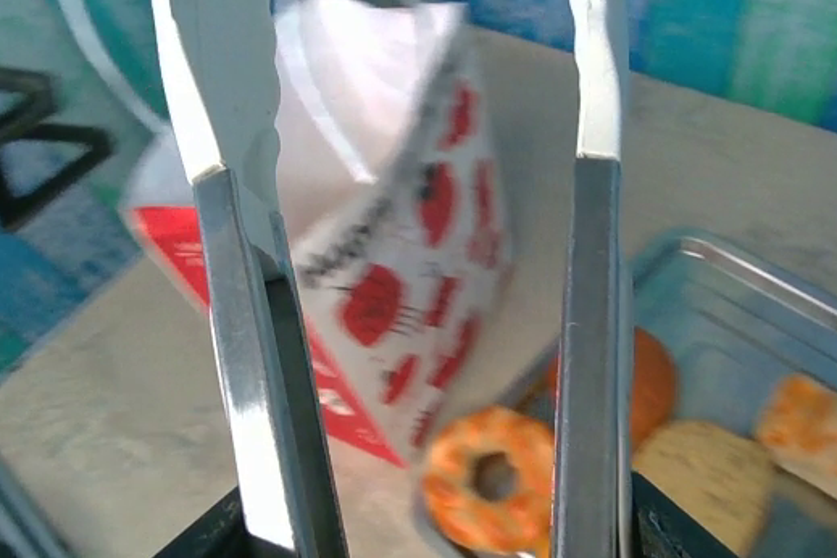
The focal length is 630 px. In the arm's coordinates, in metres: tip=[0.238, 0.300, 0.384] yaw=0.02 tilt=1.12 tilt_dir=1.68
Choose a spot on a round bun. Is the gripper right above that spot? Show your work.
Round bun: pixel (650, 381)
Where the gripper would land: below the picture
Gap right in the picture ~ 0.088 m
Gap up in the picture ~ 0.181 m
Picture right, in the arm's axes = (cos(yaw), sin(yaw)) = (cos(0.02), sin(0.02)) = (1.000, 0.020)
Picture up, in the arm's axes = (-sin(yaw), cos(yaw)) = (-0.020, 1.000)
Move = gap right * picture right + gap up * picture up = 0.088 * (1.000, 0.020) + 0.181 * (-0.020, 1.000) = (0.084, 0.183) m
Target = tip + move = (0.238, 0.300) + (0.084, 0.183) = (0.322, 0.483) m
Length of the move = sqrt(0.084**2 + 0.183**2) = 0.201 m
Lined up (within 0.02 m)? 0.201 >= 0.02, so no
